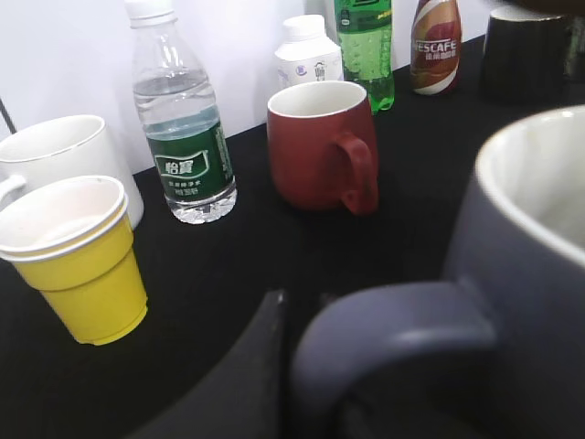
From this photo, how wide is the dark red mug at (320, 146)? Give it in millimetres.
approx. 83 mm
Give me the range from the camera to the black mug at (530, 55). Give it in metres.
approx. 0.448 m
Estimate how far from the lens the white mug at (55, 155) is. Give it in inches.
approx. 12.3 in
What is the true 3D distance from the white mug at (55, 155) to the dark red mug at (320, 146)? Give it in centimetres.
approx. 18.4 cm
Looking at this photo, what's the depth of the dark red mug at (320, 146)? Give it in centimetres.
approx. 32.2 cm
